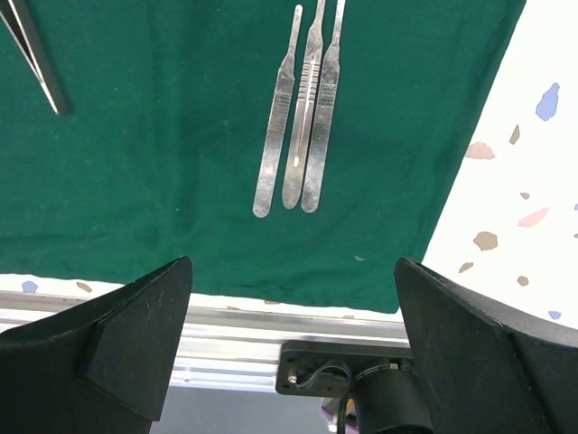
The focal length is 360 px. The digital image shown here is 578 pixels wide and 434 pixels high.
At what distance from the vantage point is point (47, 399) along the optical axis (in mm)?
64

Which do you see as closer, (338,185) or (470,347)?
(470,347)

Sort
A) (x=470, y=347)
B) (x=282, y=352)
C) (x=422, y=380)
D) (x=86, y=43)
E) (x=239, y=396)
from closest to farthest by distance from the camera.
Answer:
(x=470, y=347)
(x=422, y=380)
(x=86, y=43)
(x=282, y=352)
(x=239, y=396)

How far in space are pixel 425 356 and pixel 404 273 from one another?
0.03m

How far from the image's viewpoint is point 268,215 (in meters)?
0.24

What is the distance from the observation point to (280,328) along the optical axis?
1.010 ft

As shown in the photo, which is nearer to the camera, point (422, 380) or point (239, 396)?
point (422, 380)

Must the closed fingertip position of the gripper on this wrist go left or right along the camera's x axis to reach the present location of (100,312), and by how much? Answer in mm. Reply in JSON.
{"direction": "left", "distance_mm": 47}

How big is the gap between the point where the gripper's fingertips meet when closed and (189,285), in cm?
4.3

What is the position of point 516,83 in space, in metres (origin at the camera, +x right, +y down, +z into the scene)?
(0.124, -0.078, 0.197)

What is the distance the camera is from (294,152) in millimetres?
215

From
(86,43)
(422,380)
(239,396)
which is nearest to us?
(422,380)

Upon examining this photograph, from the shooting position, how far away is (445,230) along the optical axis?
0.25 m

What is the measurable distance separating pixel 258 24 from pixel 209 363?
283 mm

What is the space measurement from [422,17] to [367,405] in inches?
10.94

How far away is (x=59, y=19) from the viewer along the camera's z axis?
0.569 feet

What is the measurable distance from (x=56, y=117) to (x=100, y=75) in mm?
39

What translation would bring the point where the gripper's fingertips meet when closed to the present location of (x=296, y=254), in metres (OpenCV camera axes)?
(0.002, 0.005, 0.107)

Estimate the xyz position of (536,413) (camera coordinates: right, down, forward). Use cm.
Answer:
(4.5, 3.6, 6.6)

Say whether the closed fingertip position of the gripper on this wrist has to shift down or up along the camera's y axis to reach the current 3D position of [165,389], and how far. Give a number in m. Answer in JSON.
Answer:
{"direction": "down", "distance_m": 0.038}

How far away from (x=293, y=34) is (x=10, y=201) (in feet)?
0.68

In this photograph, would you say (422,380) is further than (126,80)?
No

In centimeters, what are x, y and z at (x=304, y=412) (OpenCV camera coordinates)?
(0.9, 20.2, 37.5)

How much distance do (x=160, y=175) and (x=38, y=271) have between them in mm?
129

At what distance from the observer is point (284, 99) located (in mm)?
198

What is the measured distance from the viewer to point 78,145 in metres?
0.21

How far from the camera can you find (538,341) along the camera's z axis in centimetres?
6.2
